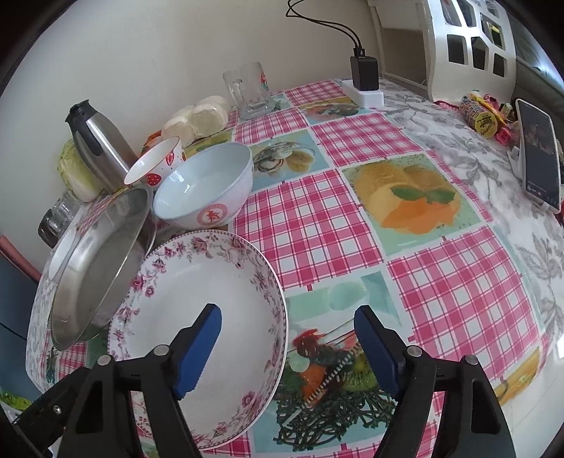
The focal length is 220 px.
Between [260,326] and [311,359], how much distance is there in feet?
0.138

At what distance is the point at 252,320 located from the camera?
148 mm

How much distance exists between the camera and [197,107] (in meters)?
0.337

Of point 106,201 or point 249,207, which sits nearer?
point 249,207

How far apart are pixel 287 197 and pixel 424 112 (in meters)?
0.310

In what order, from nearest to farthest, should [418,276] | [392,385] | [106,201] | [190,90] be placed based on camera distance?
1. [392,385]
2. [418,276]
3. [106,201]
4. [190,90]

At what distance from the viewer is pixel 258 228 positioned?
205mm

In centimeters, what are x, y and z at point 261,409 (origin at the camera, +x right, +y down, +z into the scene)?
(-1.3, 8.4, 8.9)

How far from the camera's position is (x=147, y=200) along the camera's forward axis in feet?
0.596

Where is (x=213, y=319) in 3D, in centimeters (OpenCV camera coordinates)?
(-3.6, 3.6, 10.1)

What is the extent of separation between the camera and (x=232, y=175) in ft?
0.699

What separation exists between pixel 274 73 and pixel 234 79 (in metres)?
0.225

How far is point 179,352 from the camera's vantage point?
70mm

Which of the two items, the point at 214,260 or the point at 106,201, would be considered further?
the point at 106,201

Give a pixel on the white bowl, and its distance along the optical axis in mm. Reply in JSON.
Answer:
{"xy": [212, 216], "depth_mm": 170}

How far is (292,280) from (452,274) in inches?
5.02

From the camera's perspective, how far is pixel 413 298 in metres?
0.130

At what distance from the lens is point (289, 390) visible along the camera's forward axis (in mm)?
119
